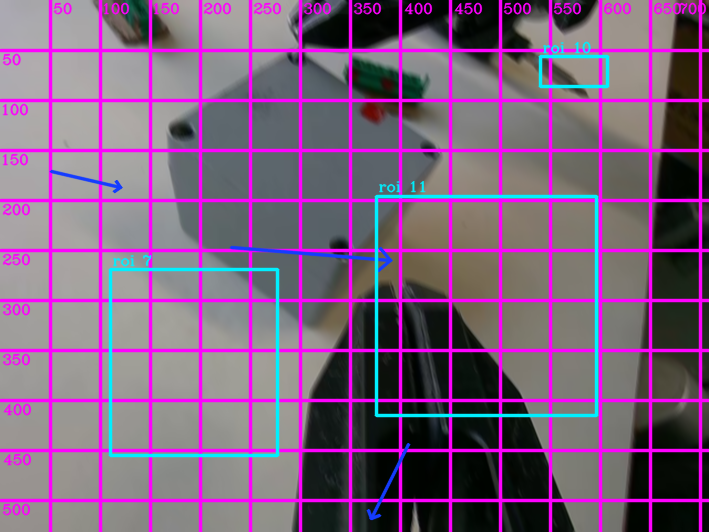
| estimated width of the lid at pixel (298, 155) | 7.4cm |
